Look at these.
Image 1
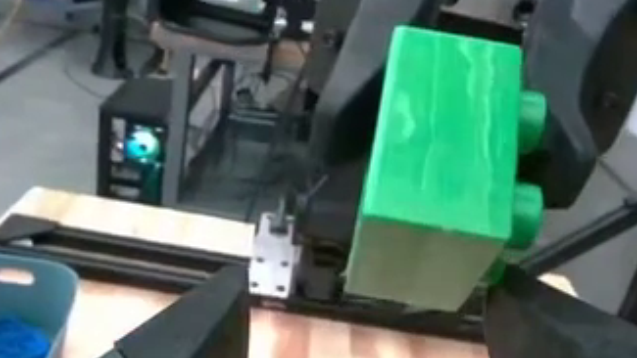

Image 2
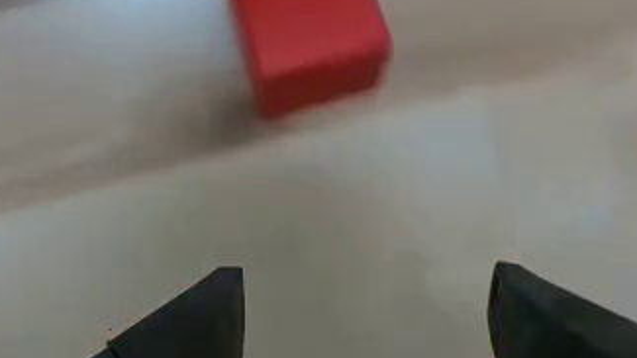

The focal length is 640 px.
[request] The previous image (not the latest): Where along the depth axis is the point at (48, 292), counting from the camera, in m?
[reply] Approx. 0.61 m
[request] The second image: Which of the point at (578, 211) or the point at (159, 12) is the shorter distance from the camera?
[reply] The point at (159, 12)
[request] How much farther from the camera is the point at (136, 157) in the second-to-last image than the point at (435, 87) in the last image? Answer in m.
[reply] 2.21 m
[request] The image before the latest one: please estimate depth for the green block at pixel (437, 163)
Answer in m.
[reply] Approx. 0.09 m
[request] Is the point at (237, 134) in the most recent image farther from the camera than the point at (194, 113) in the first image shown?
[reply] No
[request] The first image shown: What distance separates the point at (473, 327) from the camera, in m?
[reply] Approx. 0.75 m
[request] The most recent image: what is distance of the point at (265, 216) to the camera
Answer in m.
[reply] Approx. 0.16 m
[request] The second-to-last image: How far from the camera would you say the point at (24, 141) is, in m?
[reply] Approx. 3.01 m
